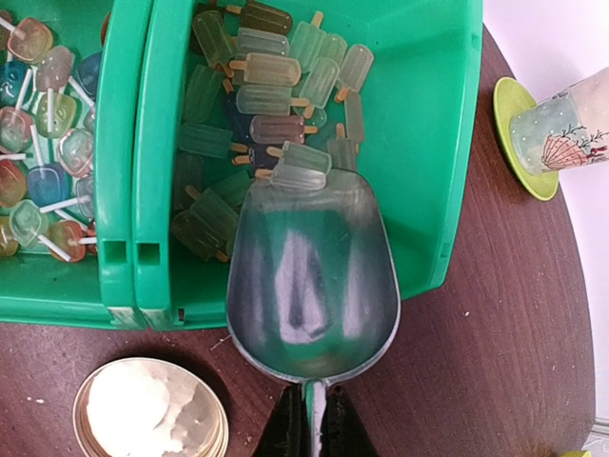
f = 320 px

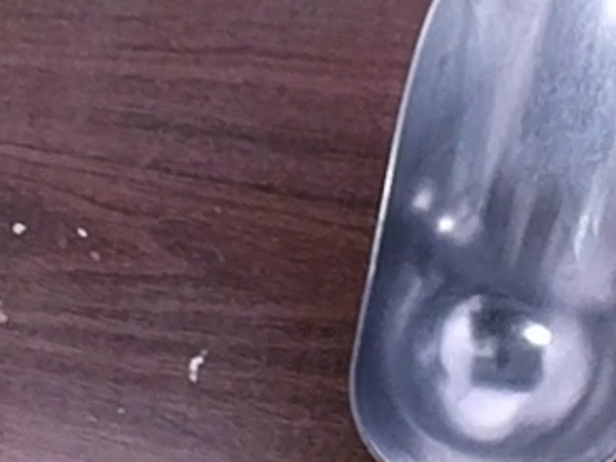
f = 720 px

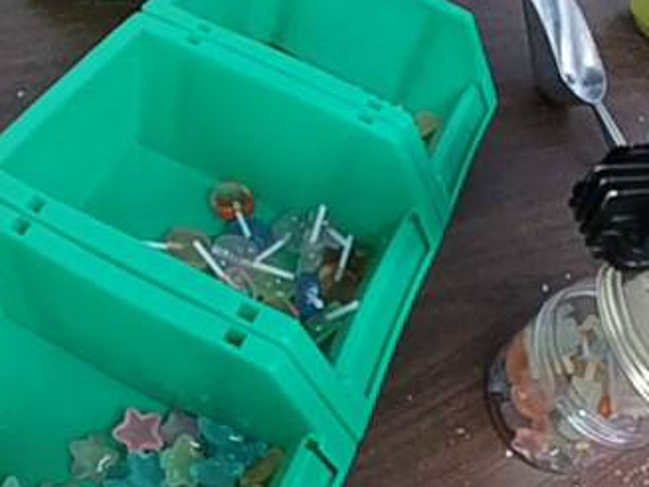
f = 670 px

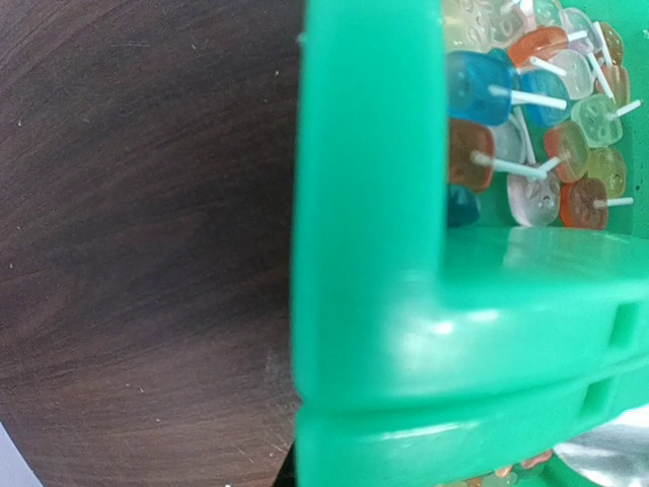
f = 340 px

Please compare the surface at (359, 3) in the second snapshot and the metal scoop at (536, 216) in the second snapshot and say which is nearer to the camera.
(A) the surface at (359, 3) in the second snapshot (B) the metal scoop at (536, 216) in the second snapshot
B
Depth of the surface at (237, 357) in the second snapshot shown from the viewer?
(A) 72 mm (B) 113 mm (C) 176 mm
C
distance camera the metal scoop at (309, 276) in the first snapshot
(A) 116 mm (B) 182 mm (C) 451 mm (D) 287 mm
A
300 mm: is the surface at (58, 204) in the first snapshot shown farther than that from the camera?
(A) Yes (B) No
B
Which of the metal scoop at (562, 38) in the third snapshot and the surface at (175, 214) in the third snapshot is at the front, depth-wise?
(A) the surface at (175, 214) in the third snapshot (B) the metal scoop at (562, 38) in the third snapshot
A
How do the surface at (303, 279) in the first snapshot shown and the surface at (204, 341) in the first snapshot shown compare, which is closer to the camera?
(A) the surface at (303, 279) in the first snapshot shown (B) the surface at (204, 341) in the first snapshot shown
A
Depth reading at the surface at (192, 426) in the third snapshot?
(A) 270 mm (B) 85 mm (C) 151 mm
A
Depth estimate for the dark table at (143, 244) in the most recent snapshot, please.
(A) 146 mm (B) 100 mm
A
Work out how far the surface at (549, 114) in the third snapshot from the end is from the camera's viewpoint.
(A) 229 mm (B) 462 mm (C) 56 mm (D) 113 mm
D
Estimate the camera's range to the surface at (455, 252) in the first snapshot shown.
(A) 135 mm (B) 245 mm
B
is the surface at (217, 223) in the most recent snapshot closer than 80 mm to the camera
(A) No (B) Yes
A
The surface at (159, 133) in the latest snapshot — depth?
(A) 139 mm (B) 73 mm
A
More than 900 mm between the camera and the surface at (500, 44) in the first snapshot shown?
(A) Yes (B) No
B
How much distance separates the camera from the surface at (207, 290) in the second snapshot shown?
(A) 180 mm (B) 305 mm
A
